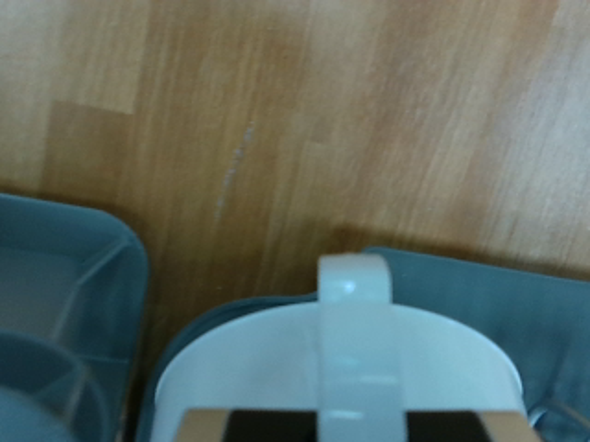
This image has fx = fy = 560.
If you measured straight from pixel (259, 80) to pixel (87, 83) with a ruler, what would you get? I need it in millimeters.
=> 60 millimeters
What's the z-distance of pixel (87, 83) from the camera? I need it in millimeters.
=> 199 millimeters
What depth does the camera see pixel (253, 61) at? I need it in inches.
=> 8.1 inches
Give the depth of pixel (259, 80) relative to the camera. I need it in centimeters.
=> 20.8 centimeters
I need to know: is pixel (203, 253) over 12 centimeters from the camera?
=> yes
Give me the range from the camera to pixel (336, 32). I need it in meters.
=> 0.207 meters
